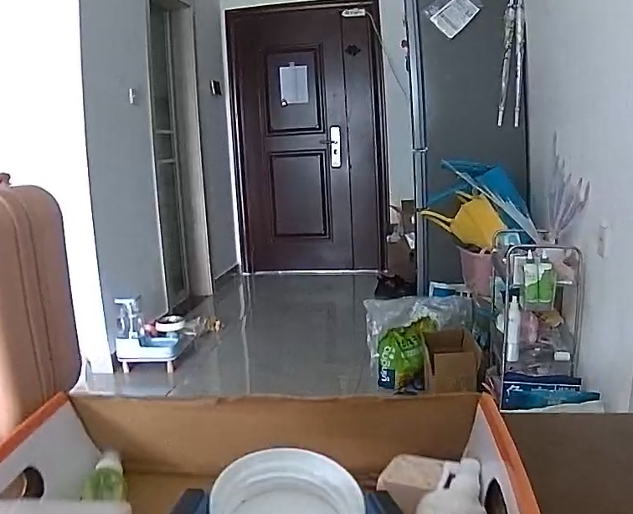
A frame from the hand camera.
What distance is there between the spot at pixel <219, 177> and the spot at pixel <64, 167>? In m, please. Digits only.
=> 1.91
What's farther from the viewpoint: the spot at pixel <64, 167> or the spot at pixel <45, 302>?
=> spot at pixel <64, 167>
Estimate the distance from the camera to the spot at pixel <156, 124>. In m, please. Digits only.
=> 3.67
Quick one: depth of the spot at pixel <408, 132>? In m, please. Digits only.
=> 4.61
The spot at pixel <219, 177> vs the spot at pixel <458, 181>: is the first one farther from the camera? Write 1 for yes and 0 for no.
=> 1
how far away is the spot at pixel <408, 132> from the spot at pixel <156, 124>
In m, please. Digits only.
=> 1.89
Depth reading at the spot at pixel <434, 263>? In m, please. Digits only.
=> 3.01
